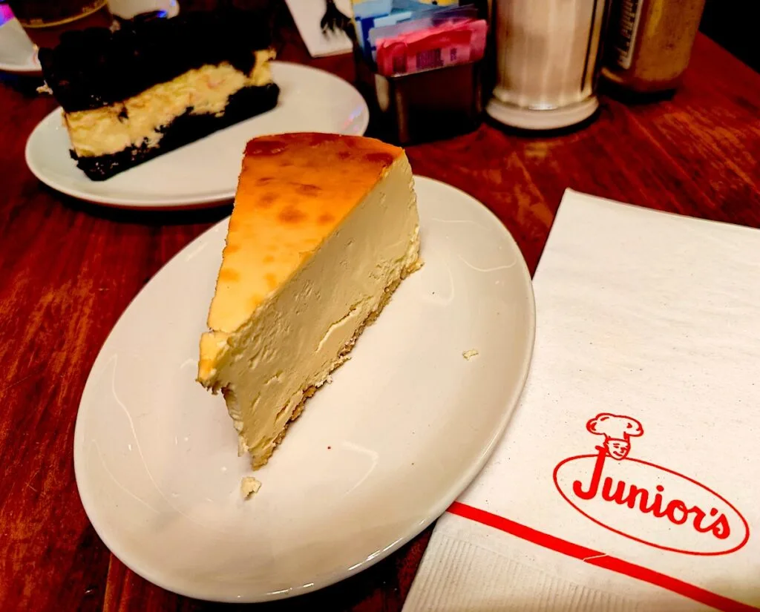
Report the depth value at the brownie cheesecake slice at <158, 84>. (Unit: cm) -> approx. 36.5 centimetres
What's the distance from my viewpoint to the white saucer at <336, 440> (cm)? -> approx. 24.5 centimetres
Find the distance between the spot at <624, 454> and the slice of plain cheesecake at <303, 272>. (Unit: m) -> approx. 0.123 metres
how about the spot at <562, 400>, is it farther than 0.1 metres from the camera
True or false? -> true
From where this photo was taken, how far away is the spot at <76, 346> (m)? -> approx. 0.283 metres
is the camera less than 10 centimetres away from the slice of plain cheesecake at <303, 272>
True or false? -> false
